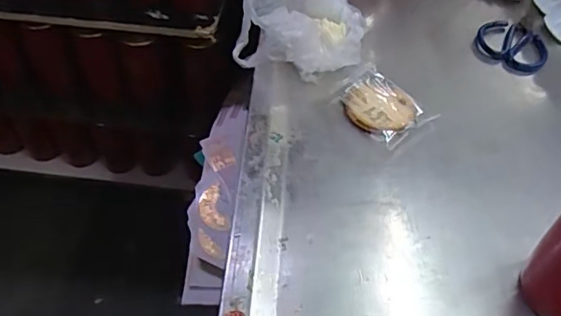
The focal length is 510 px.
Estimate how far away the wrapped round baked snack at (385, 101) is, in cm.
55.2
